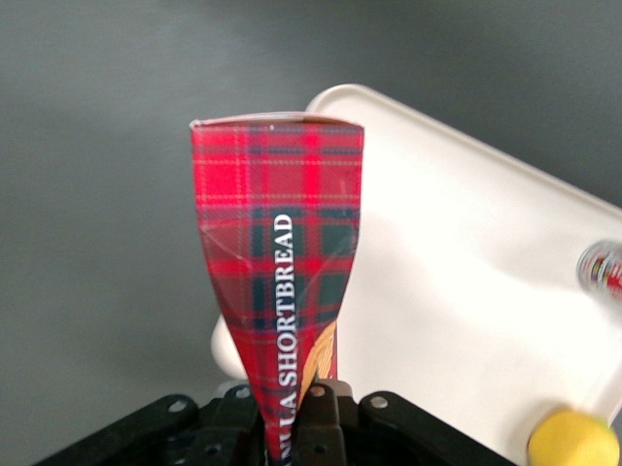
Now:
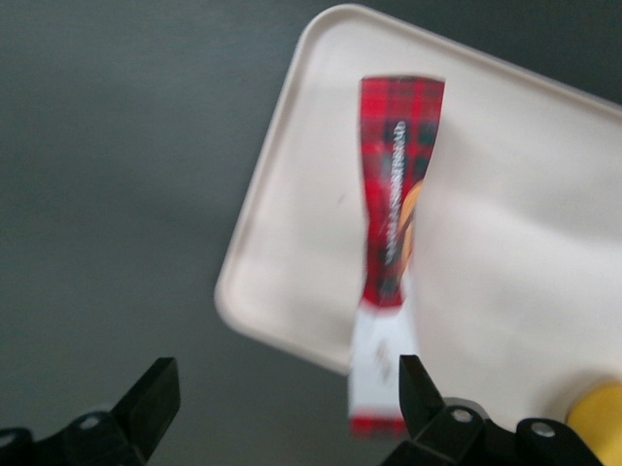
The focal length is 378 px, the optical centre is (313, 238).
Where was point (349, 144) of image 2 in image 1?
hidden
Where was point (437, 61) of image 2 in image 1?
[423, 136]
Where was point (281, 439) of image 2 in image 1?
out of view
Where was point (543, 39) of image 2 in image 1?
[505, 125]
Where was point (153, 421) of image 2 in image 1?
on the gripper
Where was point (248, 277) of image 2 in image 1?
hidden
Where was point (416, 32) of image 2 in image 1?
[406, 111]
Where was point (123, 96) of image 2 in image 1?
[131, 148]
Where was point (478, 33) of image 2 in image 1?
[455, 116]
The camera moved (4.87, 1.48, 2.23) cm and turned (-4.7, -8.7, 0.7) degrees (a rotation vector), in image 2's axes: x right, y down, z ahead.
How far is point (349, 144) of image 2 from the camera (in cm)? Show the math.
Same point in image 1: hidden, so can't triangulate
Estimated depth ~ 29.1 cm
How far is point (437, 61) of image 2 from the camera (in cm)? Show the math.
Same point in image 1: (423, 136)
Lens distortion: small
With the camera's turn undone = (423, 136) rotated by (4.7, 8.7, -0.7) degrees = (491, 93)
Shift in x = 491 - 437 = 54 px
Pixels from centre = 491 - 313 = 178 px
Depth = (focal length * move right - pixels from centre * move ahead) / shift = (378 * 4.87 - 178 * 2.23) / 54 = (1840.86 - 396.94) / 54 = 1443.92 / 54 = 26.7 cm
